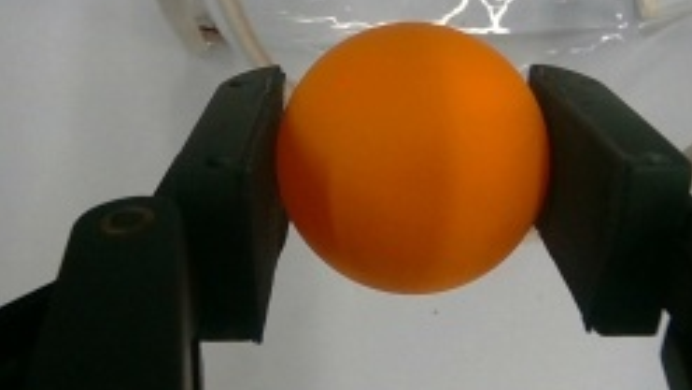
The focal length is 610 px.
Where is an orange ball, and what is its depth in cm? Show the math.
Pixel: (410, 138)
Edges: (278, 158), (547, 158)
Size in pixels = 547 - 278 = 269 px
Actual size ~ 4.1 cm
Distance from the camera = focal length * actual size / size in pixels = 610 * 4.1 / 269 = 9.3 cm
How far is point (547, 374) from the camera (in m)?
0.343
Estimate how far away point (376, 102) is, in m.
0.089
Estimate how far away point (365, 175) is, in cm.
8.6
